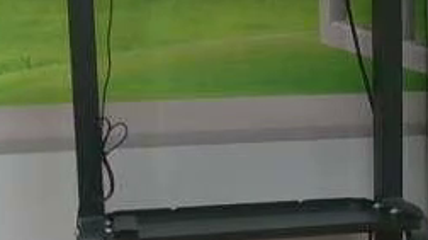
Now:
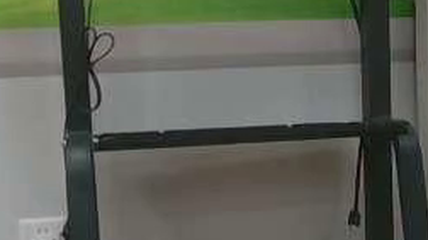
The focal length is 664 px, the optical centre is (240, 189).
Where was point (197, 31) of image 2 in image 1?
[210, 106]
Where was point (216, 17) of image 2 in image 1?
[229, 93]
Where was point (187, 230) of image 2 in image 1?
out of view
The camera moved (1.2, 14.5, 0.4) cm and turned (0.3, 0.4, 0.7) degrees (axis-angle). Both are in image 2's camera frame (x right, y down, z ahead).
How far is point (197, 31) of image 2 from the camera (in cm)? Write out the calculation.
Match in image 1: (210, 106)
Lens distortion: small
With the camera's turn undone = (210, 106) rotated by (-0.3, -0.4, -0.7) degrees = (204, 110)
Disparity in y = 110 - 31 = 79 px
Pixels from centre = 110 - 189 = -79 px
Depth = (focal length * move down - pixels from centre * move ahead) / disparity = (664 * 14.5 - (-79) * 0.4) / 79 = (9628 - (-31.6)) / 79 = 9659.6 / 79 = 122.3 cm
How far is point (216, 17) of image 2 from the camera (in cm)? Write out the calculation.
Match in image 1: (229, 93)
Lens distortion: small
With the camera's turn undone = (229, 93) rotated by (-0.3, -0.4, -0.7) degrees = (223, 97)
Disparity in y = 97 - 17 = 80 px
Pixels from centre = 97 - 189 = -92 px
Depth = (focal length * move down - pixels from centre * move ahead) / disparity = (664 * 14.5 - (-92) * 0.4) / 80 = (9628 - (-36.8)) / 80 = 9664.8 / 80 = 120.8 cm
